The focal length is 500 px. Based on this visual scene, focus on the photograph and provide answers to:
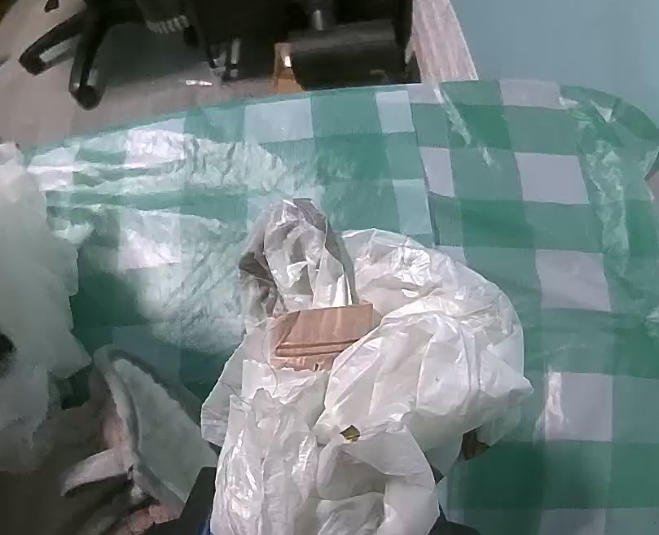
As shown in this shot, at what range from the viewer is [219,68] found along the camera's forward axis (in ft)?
3.94

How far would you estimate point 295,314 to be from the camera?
11.6 cm

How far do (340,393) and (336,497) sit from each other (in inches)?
0.79

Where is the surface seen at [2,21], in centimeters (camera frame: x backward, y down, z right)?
(-152.2, -106.2, -126.1)

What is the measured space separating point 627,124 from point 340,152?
175 millimetres

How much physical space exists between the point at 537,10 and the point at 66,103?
129.7 cm

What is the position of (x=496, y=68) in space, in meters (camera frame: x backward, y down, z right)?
(-0.565, -0.253, 0.204)

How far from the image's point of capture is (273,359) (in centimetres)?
11.3

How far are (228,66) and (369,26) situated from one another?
40.0cm

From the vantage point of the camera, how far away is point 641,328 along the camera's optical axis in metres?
0.22

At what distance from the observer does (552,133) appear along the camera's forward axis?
0.26m

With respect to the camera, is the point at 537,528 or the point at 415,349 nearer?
the point at 415,349

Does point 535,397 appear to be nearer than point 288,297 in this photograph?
No

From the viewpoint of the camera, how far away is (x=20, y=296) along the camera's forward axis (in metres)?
0.17

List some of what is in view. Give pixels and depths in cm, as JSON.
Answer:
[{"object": "green-checked cloth", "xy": [600, 352], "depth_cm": 21.6}]

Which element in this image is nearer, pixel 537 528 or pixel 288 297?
pixel 288 297

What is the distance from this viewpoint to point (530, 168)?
0.25 meters

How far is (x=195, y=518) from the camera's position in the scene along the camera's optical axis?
86 mm
